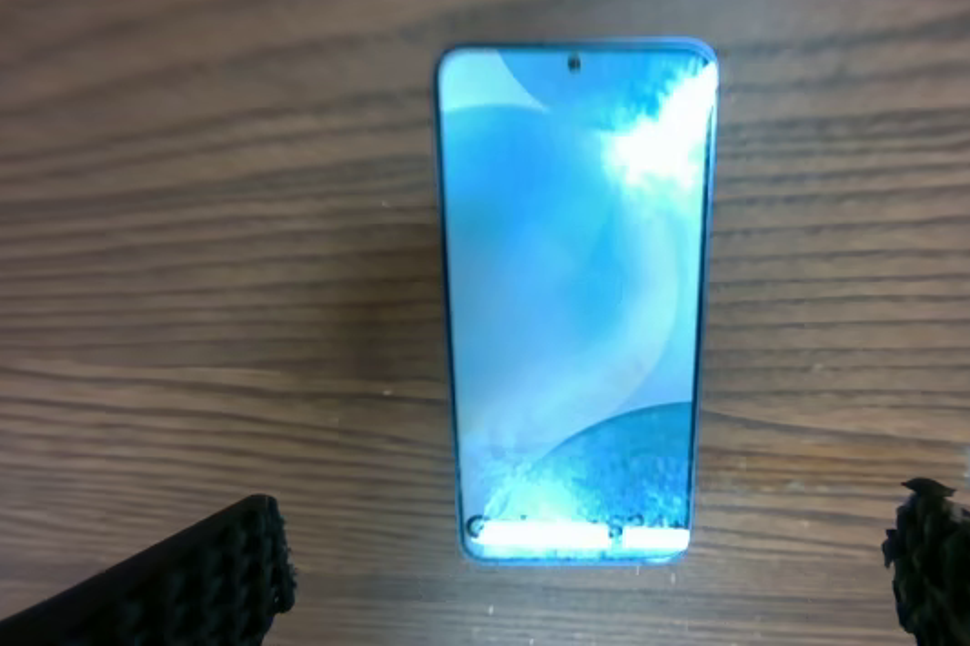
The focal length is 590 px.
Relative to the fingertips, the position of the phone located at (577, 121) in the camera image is higher.
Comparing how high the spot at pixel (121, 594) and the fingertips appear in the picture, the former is lower.
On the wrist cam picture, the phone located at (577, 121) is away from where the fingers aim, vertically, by 5.0 centimeters up.
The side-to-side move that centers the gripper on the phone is 0.2 centimeters right.
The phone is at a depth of 16.0 centimeters.
